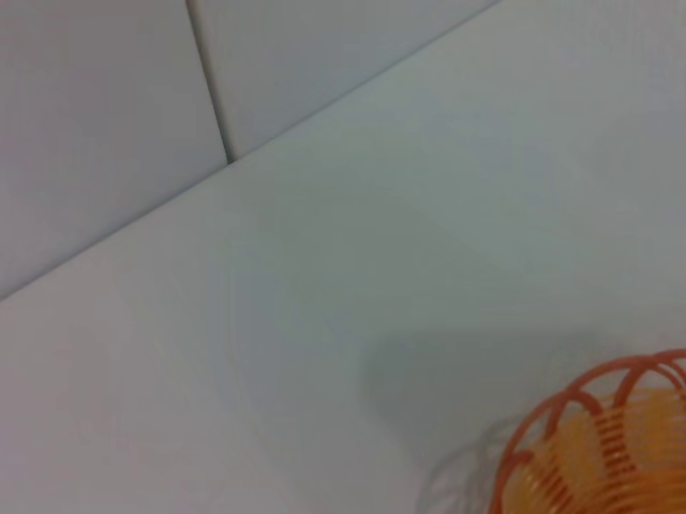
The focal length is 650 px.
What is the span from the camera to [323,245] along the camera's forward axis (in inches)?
12.14

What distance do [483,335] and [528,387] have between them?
0.091ft

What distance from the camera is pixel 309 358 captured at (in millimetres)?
271

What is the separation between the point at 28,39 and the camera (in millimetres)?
234

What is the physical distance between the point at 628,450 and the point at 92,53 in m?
0.248

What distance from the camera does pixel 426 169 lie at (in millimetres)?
334

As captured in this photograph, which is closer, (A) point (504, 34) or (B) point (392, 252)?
(B) point (392, 252)

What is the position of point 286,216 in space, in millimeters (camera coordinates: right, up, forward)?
(-24, 21, 321)

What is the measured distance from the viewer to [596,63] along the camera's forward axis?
374 mm

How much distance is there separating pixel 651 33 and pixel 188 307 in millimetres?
310

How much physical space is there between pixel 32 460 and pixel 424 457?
14.9cm

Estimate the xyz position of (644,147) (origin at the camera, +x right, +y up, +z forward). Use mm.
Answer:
(155, 57, 331)

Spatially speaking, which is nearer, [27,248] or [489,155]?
[27,248]

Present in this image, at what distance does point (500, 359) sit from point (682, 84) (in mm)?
205

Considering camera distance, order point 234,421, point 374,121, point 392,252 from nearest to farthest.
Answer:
point 234,421 → point 392,252 → point 374,121

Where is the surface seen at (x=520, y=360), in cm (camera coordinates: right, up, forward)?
(7.4, -4.0, 26.4)

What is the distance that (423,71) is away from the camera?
0.382 meters

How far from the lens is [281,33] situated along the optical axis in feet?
1.024

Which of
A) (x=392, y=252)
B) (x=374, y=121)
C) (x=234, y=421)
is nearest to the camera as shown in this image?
(x=234, y=421)

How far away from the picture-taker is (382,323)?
279mm

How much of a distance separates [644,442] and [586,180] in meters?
0.135

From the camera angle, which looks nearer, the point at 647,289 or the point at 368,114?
the point at 647,289

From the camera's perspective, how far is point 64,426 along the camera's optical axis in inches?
10.25
